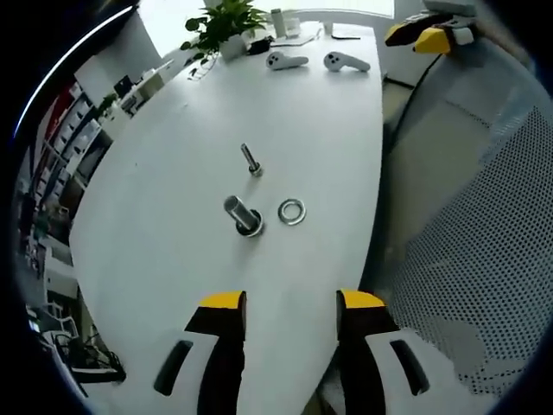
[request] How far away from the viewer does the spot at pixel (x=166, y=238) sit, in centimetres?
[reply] 26.1 cm
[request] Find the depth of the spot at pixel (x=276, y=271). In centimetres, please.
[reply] 21.2 cm
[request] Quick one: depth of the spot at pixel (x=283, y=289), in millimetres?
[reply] 201 mm
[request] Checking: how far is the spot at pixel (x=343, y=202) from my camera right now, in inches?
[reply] 9.2 in
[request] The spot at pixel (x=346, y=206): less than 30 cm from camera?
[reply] yes
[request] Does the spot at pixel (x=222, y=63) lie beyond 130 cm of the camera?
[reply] no
